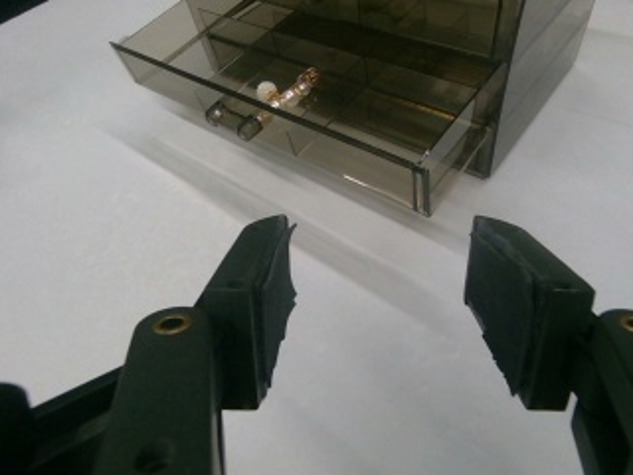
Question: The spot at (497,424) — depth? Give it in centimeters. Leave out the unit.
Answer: 15.8

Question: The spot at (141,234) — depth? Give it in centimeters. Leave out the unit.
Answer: 25.4

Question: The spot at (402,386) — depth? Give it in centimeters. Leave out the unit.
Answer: 17.4

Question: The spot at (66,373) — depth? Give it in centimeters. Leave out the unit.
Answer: 20.8

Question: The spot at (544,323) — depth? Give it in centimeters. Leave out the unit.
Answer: 7.0

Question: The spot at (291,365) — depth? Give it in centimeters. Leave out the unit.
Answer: 18.9

